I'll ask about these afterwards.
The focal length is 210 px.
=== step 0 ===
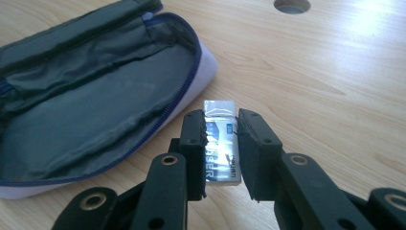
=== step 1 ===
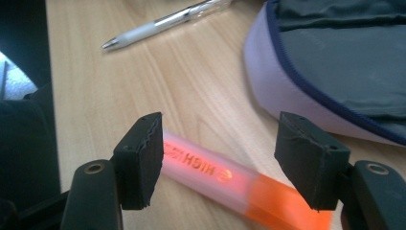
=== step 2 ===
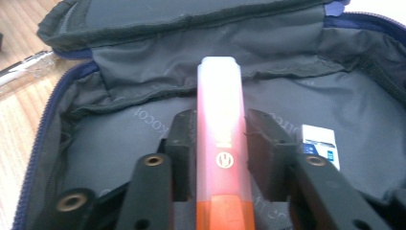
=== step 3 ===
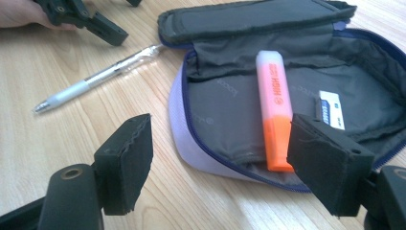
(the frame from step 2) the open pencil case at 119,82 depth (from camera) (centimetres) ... 13.2
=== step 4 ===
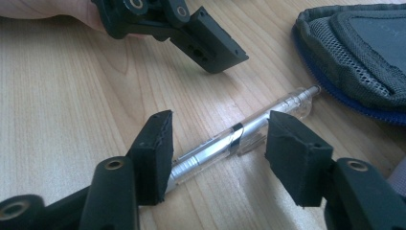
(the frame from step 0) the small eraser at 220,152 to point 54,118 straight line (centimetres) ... 18.2
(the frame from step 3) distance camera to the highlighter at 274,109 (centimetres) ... 17.2
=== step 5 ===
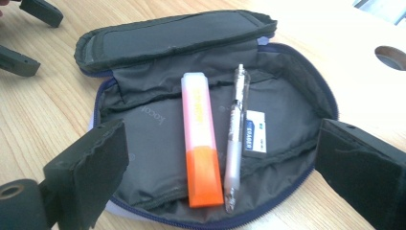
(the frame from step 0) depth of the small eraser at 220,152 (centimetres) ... 9.8
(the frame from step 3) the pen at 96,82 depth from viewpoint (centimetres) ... 21.2
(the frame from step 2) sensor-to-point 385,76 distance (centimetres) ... 13.5
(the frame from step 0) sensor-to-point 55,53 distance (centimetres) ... 21.6
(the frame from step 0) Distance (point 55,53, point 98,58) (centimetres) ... 4.1
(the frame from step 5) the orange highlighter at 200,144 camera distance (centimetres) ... 16.3
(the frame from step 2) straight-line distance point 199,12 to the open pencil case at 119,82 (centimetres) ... 6.6
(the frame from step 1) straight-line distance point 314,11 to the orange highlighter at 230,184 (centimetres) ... 17.3
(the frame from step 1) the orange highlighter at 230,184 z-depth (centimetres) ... 11.1
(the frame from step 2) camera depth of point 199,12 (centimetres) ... 12.8
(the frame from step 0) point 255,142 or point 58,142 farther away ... point 58,142
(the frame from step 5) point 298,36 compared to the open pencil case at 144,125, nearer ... open pencil case at 144,125
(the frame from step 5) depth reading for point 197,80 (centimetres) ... 19.5
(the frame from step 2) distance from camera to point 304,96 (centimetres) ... 13.6
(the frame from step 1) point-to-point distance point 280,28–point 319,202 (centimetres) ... 15.4
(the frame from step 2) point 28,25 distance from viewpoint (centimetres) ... 17.9
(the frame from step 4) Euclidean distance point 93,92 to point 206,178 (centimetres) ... 8.5
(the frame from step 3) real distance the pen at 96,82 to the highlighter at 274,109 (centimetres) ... 17.5
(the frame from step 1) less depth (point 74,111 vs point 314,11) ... point 74,111
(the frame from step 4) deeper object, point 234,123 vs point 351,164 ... point 234,123
